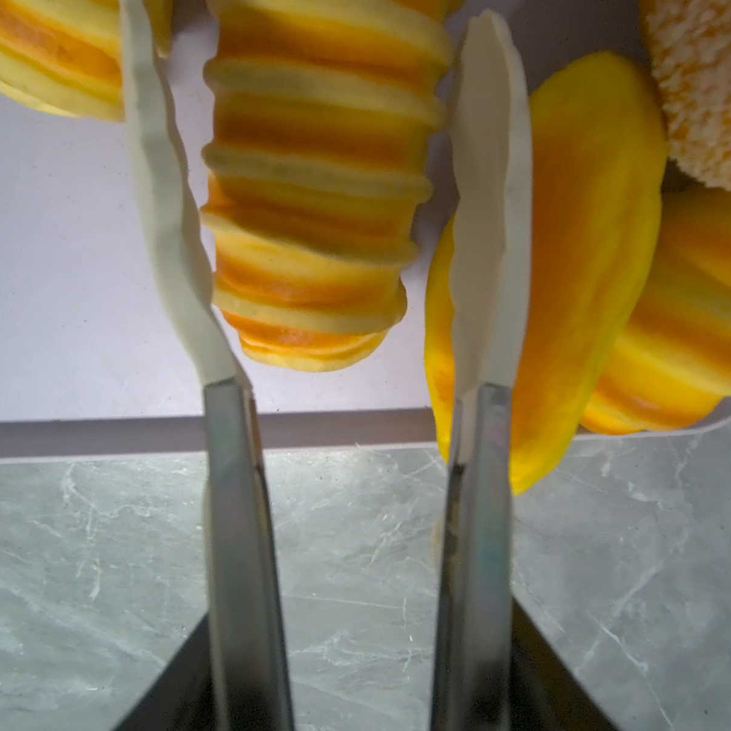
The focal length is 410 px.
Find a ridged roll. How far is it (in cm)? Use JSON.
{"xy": [324, 74], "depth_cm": 9.3}
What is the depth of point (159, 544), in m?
0.199
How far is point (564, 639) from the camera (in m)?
0.246
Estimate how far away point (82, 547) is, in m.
0.197
